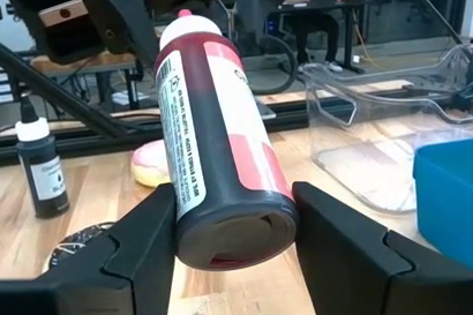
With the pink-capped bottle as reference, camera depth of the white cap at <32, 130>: farther.
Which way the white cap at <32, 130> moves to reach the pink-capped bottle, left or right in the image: right.
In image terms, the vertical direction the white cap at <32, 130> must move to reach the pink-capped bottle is down.
